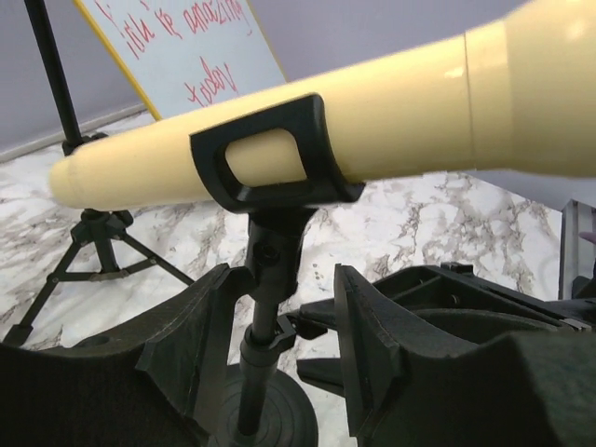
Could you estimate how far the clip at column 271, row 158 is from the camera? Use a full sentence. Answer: Along the camera's viewing axis, the clip at column 271, row 158 is 10.7 centimeters out.
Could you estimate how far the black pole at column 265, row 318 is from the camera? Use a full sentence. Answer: Along the camera's viewing axis, the black pole at column 265, row 318 is 17.5 centimeters out.
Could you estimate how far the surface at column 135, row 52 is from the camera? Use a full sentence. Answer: Along the camera's viewing axis, the surface at column 135, row 52 is 39.4 centimeters out.
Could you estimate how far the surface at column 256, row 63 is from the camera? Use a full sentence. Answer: Along the camera's viewing axis, the surface at column 256, row 63 is 60.7 centimeters out.
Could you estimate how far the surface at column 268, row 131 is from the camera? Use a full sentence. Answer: Along the camera's viewing axis, the surface at column 268, row 131 is 10.4 centimeters out.
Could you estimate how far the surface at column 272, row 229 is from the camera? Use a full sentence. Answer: Along the camera's viewing axis, the surface at column 272, row 229 is 13.1 centimeters out.
